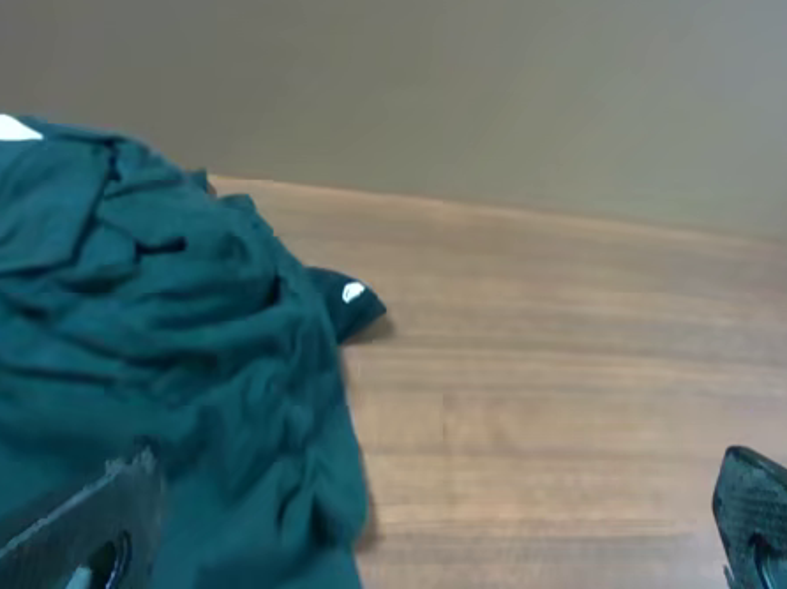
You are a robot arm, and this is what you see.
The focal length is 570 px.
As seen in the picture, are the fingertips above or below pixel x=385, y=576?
above
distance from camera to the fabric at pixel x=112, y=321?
30.1cm
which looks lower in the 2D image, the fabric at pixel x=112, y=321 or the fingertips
the fingertips
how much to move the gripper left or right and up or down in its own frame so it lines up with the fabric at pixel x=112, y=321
17.5cm to the left and 8.3cm down
